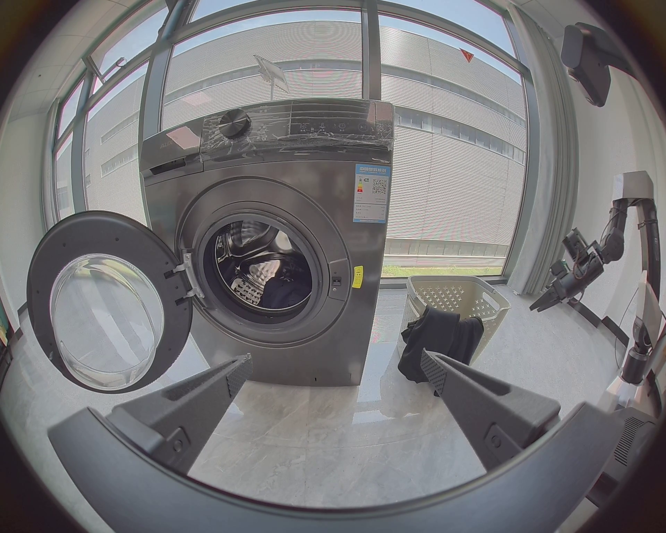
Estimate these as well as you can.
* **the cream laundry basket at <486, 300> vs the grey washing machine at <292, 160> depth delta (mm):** 317
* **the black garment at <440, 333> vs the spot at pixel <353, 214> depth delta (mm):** 118
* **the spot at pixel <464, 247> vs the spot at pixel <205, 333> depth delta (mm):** 765
